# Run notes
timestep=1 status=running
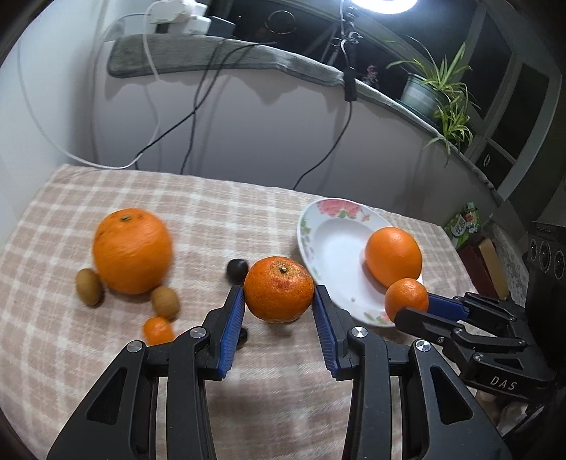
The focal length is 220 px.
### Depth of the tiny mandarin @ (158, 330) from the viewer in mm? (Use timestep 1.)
128

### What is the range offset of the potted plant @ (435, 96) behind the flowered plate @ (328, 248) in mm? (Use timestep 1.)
116

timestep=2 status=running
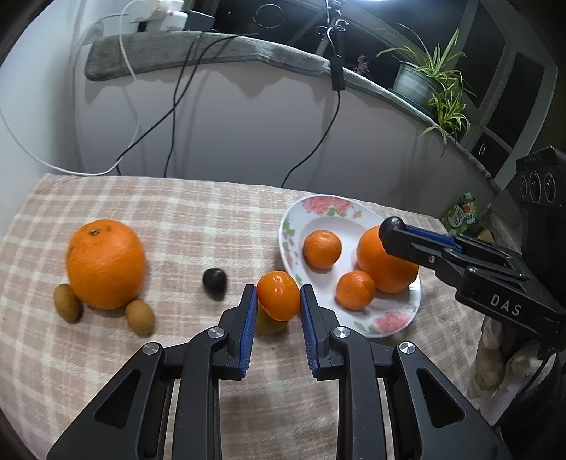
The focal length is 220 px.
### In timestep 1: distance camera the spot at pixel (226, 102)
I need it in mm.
333

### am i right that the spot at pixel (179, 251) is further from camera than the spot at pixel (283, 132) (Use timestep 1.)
Nope

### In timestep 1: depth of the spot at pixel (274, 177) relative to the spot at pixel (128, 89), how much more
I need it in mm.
216

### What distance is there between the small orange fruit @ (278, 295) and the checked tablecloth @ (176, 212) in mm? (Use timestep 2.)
167

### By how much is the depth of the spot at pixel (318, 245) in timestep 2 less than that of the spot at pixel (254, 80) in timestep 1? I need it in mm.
107

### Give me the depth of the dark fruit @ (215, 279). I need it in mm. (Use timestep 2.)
165

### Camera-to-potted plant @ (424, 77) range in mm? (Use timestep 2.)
342

